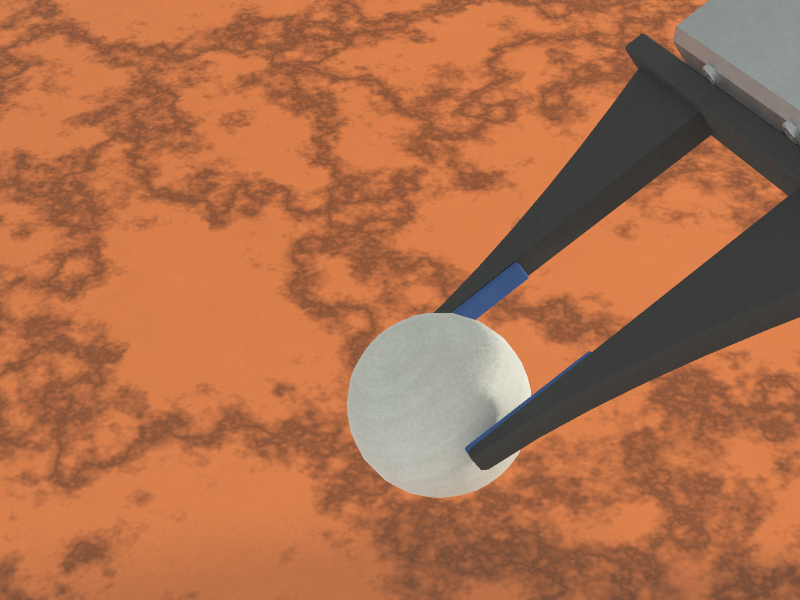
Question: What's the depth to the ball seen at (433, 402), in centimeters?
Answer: 30.6

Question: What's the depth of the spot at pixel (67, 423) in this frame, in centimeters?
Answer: 72.9

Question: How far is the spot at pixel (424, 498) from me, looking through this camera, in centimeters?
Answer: 68.8

